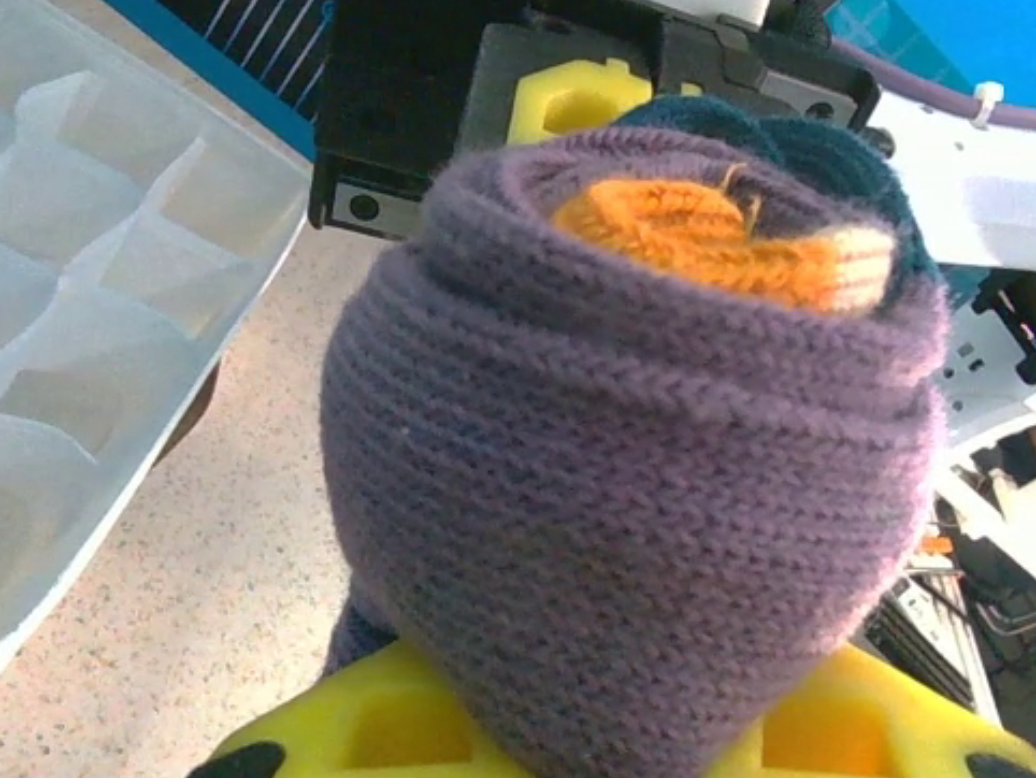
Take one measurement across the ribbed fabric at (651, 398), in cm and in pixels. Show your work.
Physical size ~ 4.8 cm
Endpoints: (421, 645), (837, 199)
Size in the image = sqrt((837 - 421)**2 + (645 - 199)**2) = 610 px
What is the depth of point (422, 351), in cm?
6.1
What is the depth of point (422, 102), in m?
0.152
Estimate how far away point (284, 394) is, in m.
0.534
